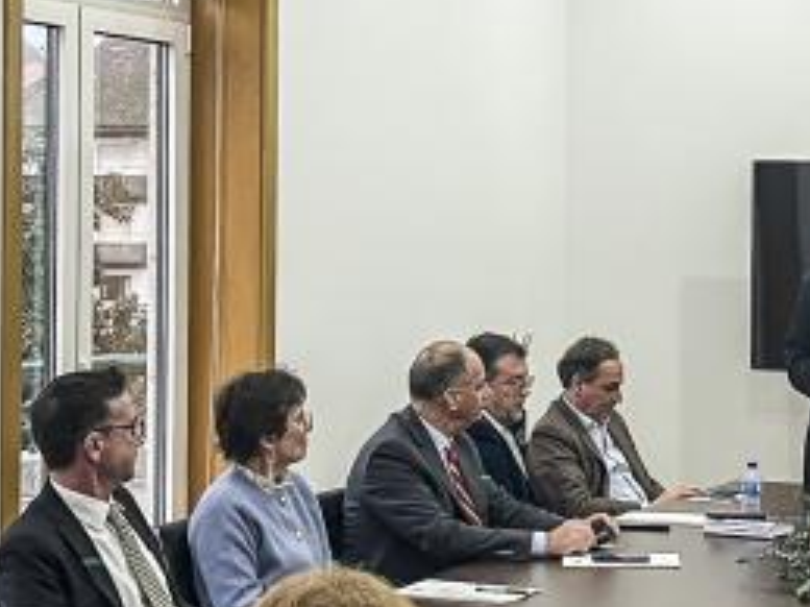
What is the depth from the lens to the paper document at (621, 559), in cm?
541.8
